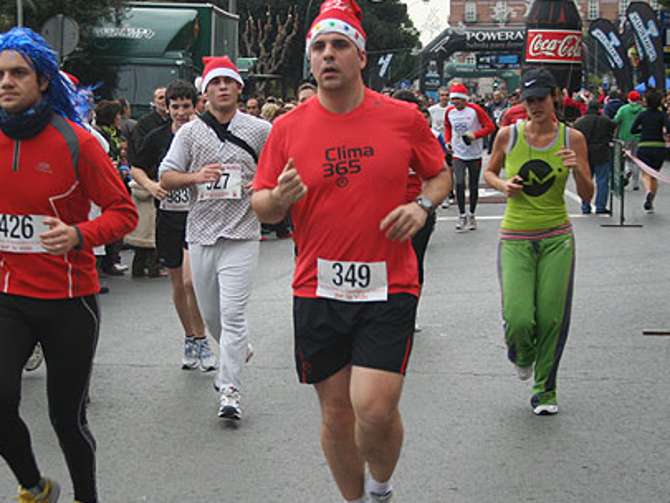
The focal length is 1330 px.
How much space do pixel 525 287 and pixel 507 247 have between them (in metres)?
0.28

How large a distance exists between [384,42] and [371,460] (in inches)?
2944

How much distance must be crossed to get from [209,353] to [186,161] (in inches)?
68.4

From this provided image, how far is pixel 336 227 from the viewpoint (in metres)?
4.80

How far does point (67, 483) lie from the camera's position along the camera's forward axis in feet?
19.4

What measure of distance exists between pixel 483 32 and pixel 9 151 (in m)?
68.7

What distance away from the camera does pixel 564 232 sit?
773cm

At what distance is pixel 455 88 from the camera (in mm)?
19413

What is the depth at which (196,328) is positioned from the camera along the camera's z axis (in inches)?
346

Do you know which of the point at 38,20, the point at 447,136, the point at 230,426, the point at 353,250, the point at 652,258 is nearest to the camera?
the point at 353,250

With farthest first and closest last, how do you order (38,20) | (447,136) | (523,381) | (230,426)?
(38,20) > (447,136) > (523,381) > (230,426)

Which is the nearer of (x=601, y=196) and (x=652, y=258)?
(x=652, y=258)

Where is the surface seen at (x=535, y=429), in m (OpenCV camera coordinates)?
(1.06, 0.94, 7.11)

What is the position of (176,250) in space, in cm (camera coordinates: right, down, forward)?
(-106, -1, 886)

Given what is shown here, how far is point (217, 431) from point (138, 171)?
7.26 ft

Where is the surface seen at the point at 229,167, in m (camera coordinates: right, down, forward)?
(-0.59, -0.47, 7.46)

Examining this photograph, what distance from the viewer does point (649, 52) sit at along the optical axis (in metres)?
32.0

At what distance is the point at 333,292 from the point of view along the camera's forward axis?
15.7 ft

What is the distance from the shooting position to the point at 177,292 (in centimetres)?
879

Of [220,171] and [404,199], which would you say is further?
[220,171]

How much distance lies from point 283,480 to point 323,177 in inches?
70.2

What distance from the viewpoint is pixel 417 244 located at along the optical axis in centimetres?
988
